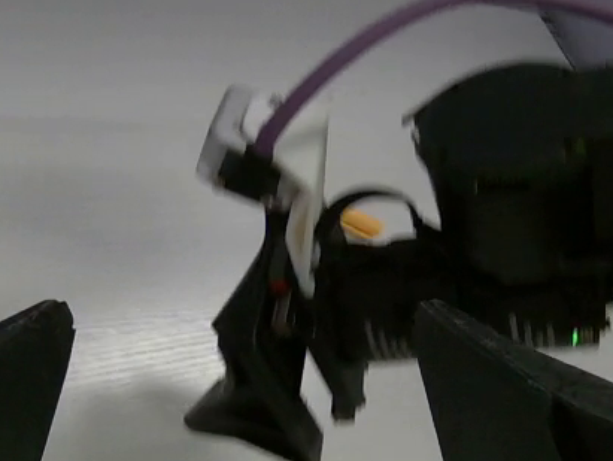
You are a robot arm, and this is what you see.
distance from camera to pixel (580, 354)	57.9 centimetres
pixel (309, 451)–pixel (580, 354) distance	40.9 centimetres
pixel (167, 246) ↔ pixel (52, 381) distance	30.8 centimetres
lens-to-pixel (136, 55) distance	52.0 centimetres
depth separation pixel (52, 381) to pixel (478, 35)	67.1 centimetres
